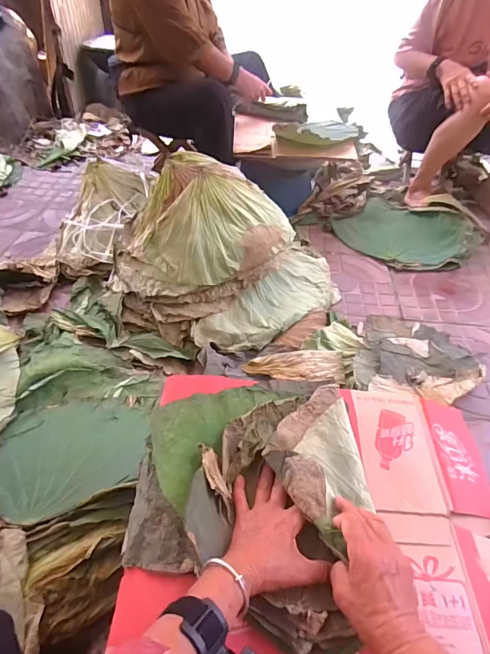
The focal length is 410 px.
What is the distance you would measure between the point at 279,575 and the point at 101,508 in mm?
346

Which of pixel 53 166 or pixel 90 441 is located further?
pixel 53 166

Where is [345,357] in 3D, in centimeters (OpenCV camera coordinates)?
(23.8, 7.3, 96.5)

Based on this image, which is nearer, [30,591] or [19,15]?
[30,591]

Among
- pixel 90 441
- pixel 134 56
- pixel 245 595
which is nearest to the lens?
pixel 245 595

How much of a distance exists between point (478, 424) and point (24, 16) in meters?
2.58

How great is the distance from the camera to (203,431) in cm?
54.4

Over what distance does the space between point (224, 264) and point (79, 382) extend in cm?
42.0

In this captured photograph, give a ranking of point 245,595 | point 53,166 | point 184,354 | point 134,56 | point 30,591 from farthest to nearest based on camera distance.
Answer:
point 53,166, point 134,56, point 184,354, point 30,591, point 245,595

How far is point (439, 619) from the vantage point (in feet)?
1.43

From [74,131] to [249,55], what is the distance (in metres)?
0.84

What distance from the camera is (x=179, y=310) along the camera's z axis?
982 millimetres

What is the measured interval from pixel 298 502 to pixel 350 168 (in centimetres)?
144.1

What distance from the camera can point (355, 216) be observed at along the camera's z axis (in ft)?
4.66

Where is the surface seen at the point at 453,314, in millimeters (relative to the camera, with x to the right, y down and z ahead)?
(580, -36, 1137)

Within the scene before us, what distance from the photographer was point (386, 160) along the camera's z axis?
179.0 centimetres

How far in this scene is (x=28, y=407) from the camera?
847 mm

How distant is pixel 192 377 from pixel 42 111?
2.09 m

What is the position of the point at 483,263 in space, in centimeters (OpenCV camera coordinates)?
(75.4, -20.0, 128.7)

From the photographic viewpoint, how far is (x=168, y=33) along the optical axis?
3.858ft

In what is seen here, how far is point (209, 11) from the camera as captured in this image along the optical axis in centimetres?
125.6

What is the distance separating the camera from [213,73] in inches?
49.82

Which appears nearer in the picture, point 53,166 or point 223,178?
point 223,178
